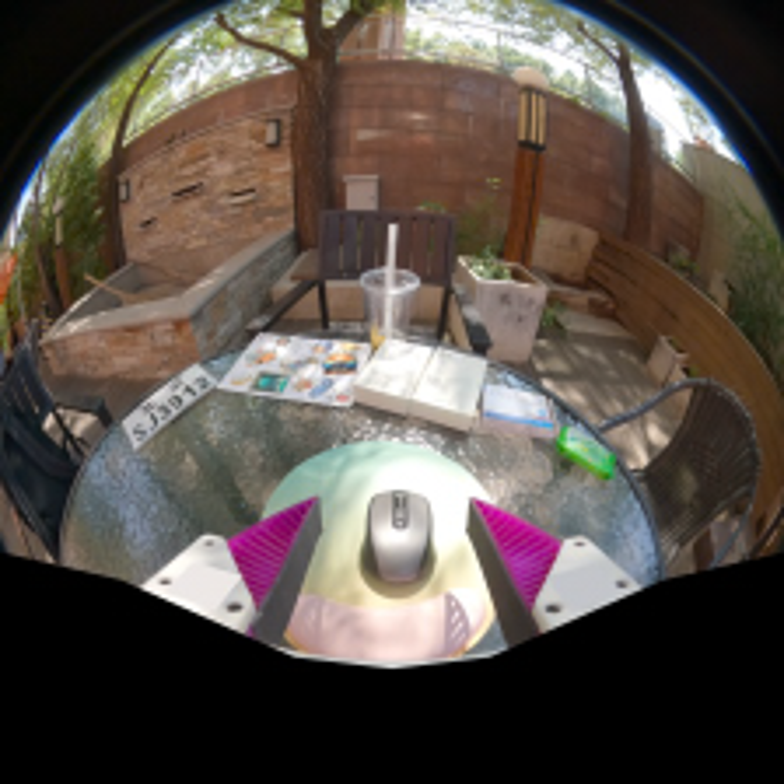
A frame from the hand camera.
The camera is 275 mm above the tabletop.
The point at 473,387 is 24 mm above the tabletop.
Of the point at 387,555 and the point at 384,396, the point at 384,396 is lower.
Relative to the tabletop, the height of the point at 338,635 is 26 mm.
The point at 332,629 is 25 mm above the tabletop.
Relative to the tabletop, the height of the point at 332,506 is 0 mm.
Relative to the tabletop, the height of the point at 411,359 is 26 mm.
